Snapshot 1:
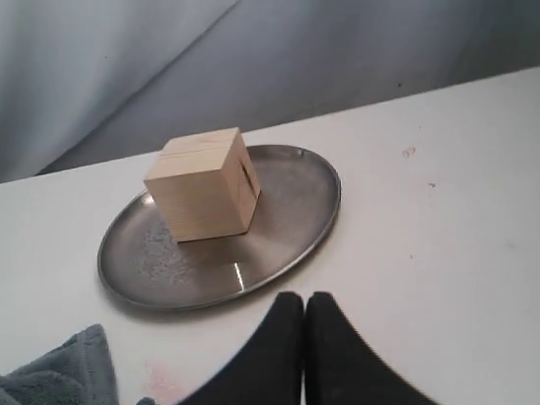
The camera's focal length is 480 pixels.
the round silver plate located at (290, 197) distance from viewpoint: 51.7 centimetres
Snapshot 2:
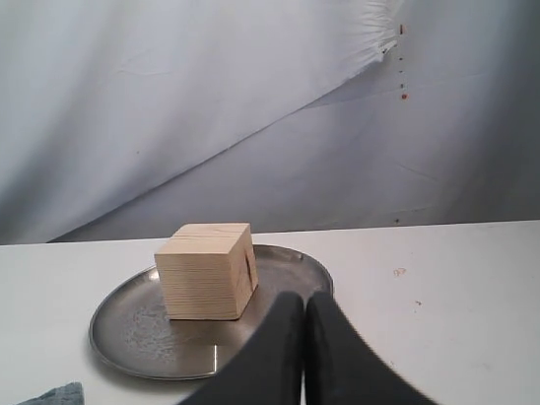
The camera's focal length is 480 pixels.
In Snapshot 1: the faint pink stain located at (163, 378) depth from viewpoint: 37.5 centimetres
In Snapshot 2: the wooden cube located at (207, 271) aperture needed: 11.2 centimetres
